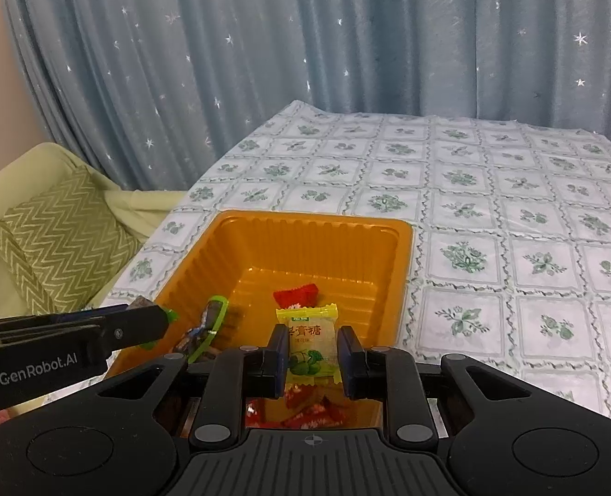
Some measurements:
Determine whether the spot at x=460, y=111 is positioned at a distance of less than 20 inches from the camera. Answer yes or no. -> No
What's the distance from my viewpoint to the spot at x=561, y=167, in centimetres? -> It's 46.2 centimetres away.
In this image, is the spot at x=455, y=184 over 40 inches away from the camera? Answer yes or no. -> No
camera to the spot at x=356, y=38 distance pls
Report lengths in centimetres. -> Roughly 68.1 centimetres.
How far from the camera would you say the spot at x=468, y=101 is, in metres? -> I'd say 0.654 metres.
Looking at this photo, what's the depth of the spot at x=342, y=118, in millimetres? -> 736 millimetres from the camera.
